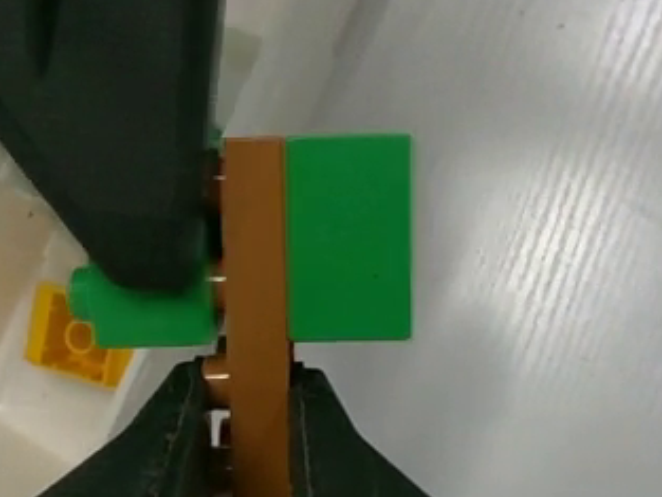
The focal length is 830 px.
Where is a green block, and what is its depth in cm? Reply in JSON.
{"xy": [350, 185], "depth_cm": 12.1}
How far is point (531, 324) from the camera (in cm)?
28.7
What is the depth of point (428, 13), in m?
0.313
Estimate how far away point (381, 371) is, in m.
0.300
